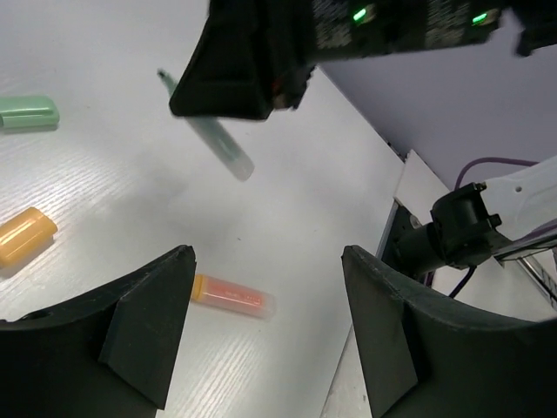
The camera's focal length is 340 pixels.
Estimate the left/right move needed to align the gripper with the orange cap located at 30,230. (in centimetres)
16.1 cm to the left

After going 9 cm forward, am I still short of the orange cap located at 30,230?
no

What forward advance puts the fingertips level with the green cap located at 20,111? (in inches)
5.5 in

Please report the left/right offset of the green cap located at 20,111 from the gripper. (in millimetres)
191 mm to the left

